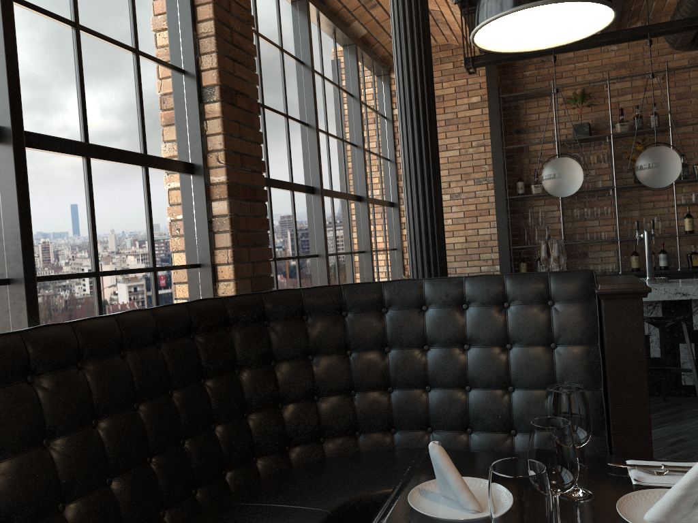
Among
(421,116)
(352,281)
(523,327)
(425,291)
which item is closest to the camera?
(523,327)

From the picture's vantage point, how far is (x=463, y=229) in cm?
703

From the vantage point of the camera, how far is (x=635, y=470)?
1.48 meters

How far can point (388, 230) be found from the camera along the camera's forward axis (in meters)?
7.03

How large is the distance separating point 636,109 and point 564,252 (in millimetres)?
2438

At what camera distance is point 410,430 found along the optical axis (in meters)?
2.59

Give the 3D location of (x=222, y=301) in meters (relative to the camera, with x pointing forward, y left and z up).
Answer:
(2.43, 0.51, -0.16)

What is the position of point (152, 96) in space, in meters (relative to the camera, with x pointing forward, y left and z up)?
(3.07, 1.00, 0.84)

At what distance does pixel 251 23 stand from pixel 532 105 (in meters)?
4.39

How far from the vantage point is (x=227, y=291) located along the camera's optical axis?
10.9 feet

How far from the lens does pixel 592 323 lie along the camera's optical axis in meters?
2.42

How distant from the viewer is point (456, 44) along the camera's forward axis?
697 cm

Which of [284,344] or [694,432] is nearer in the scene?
[284,344]

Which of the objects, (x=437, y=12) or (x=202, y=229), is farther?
(x=437, y=12)

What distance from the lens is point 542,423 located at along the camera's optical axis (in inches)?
46.3

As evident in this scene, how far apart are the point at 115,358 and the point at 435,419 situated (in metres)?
1.34

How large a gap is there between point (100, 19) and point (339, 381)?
1.96 meters

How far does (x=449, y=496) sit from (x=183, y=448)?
107cm

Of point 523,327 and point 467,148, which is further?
point 467,148

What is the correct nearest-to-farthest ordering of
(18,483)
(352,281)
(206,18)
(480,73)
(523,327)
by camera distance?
1. (18,483)
2. (523,327)
3. (206,18)
4. (352,281)
5. (480,73)

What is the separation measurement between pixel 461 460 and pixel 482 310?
1.01 metres

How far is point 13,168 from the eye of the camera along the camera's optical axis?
2176mm

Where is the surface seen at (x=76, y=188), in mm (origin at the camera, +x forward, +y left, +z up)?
(2548, 1151, 306)
